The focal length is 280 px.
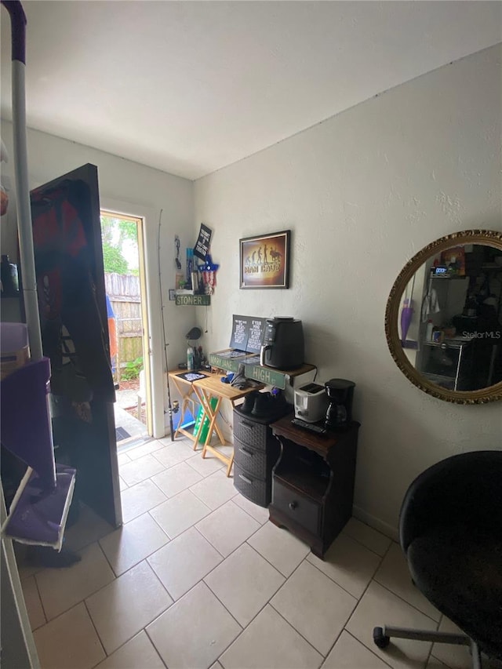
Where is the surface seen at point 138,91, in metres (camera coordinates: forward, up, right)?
(1.43, 1.25, -0.58)

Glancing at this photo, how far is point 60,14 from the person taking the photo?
104cm

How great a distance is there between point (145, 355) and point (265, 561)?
1.85 meters

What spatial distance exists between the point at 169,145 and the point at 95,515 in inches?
102

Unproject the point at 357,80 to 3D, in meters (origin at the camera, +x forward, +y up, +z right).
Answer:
(1.38, 1.26, 0.53)

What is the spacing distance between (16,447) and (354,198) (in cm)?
183

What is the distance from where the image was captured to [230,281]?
2457 millimetres

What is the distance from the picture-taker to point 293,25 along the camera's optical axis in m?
1.08

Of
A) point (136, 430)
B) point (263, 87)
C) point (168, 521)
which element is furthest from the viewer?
point (136, 430)

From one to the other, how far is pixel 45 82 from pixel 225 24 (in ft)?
3.18

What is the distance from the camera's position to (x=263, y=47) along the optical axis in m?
1.17

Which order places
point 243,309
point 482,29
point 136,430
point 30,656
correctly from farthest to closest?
point 136,430, point 243,309, point 482,29, point 30,656

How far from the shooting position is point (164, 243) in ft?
8.33

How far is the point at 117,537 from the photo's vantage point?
1663 mm

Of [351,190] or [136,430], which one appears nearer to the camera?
[351,190]

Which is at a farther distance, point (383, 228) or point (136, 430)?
point (136, 430)

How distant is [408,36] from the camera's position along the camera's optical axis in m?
1.13

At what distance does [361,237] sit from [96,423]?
1.92m

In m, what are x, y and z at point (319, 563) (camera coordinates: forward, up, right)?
(1.52, -1.25, 0.37)

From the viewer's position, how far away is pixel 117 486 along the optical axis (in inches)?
67.1

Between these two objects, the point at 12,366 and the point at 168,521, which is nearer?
the point at 12,366

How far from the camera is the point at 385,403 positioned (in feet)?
5.34

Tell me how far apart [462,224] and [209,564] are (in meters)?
2.14
